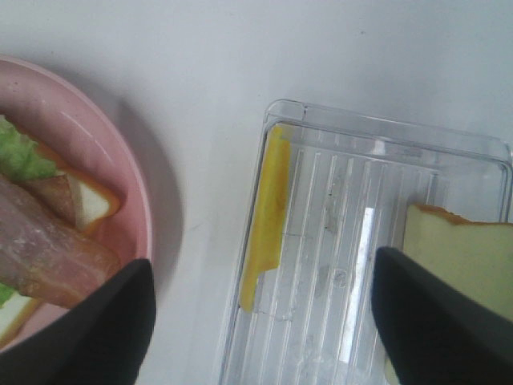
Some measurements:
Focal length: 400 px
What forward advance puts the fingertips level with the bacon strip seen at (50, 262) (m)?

0.085 m

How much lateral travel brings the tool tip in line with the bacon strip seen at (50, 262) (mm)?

107 mm left

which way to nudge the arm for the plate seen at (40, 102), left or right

Left

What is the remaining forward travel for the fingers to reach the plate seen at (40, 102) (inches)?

5.6 in

